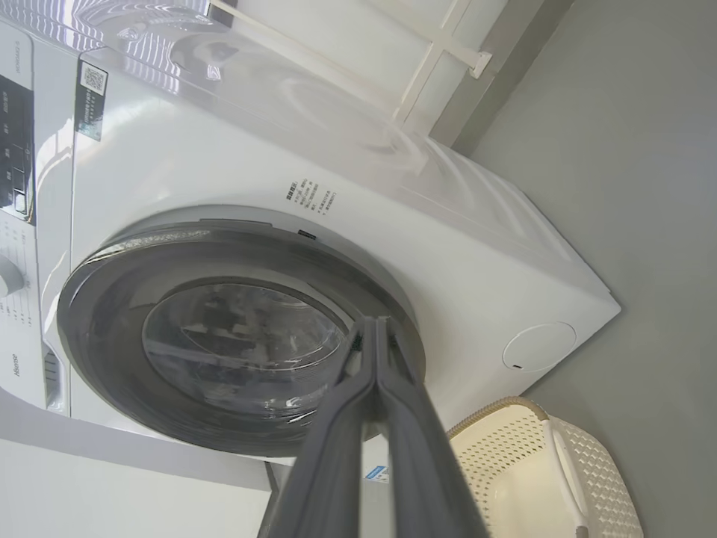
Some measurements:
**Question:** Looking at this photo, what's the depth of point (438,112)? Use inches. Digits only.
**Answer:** 46.4

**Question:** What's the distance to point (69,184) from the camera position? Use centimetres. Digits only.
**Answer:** 36.1

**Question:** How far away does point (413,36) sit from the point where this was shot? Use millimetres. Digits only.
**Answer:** 1043

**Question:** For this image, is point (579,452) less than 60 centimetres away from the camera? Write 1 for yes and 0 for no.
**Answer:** 1

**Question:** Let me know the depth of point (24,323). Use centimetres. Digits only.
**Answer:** 46.9

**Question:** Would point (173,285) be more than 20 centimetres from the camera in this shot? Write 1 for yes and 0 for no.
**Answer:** 1

